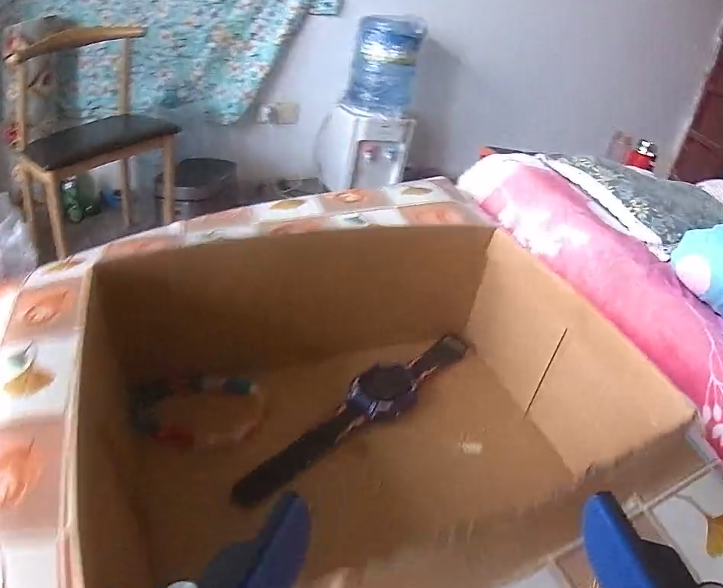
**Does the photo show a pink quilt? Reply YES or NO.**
YES.

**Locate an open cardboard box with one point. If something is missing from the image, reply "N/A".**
[280, 267]

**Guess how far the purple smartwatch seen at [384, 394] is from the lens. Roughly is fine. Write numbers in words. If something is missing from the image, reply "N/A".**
Thirty-two centimetres.

